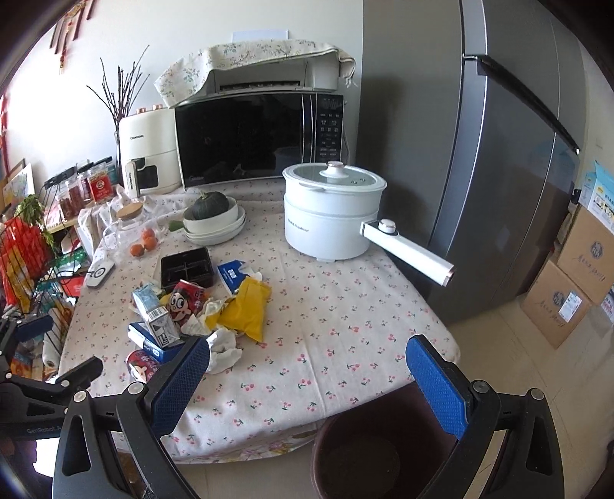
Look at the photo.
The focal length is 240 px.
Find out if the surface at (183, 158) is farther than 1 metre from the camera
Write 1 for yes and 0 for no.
0
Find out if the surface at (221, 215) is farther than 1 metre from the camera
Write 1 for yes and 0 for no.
0
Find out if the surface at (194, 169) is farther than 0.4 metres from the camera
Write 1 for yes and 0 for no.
1
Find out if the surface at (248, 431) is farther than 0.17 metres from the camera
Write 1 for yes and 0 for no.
1
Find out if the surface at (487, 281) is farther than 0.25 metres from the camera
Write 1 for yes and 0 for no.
1
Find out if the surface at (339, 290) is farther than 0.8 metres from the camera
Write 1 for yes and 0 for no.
0
